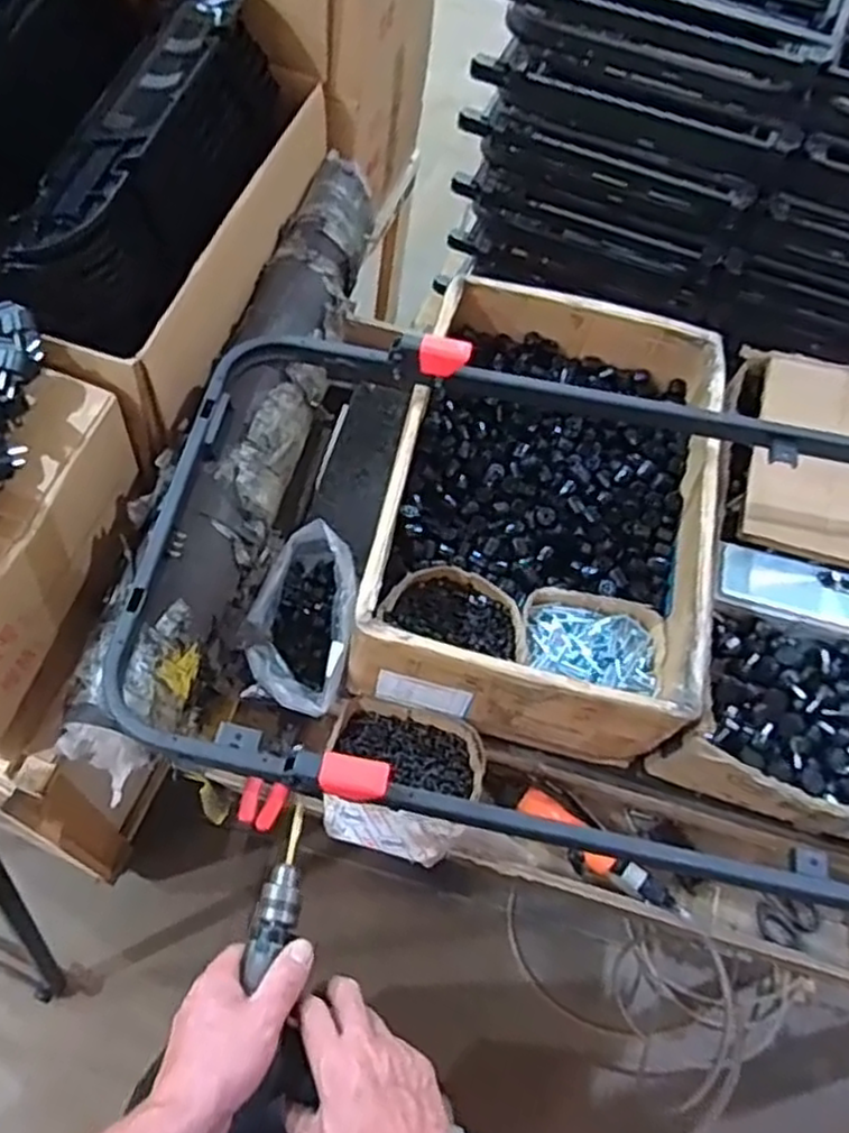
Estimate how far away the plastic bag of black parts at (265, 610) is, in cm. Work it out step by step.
Edges: (321, 519), (279, 708)
Physical size ≈ 22.4 cm
Size in the image = sqrt((321 - 279)^2 + (708 - 519)^2) = 194 px
Focal length ≈ 800 px
Depth = focal length * physical size / size in the image = 800 * 22.4 / 194 = 92.4 cm
